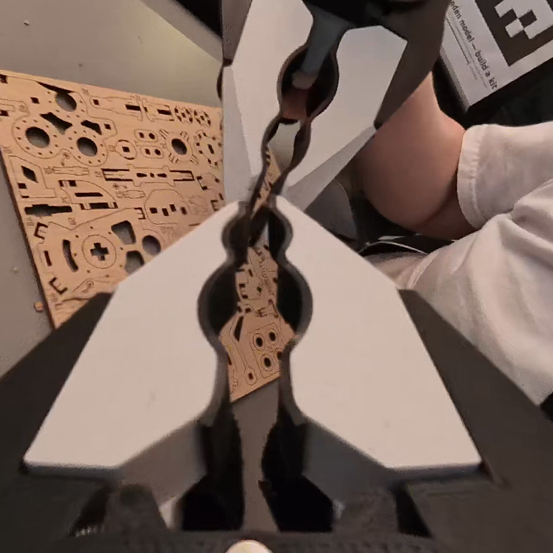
The spot at pixel (314, 496) is at a depth of 23.6 cm.
Along the camera's viewing axis, the spot at pixel (293, 198) is 16.9 cm out.
Looking through the camera, the spot at pixel (93, 224) is about 20.0 cm away.
Comparing the spot at pixel (59, 461) and the spot at pixel (194, 131), the more distant object is the spot at pixel (194, 131).
The segment joining the spot at pixel (374, 493) and the spot at pixel (59, 461) has a length of 4.3 cm.
In the comparison between the spot at pixel (374, 493) and the spot at pixel (64, 309), the closer to the camera is the spot at pixel (374, 493).
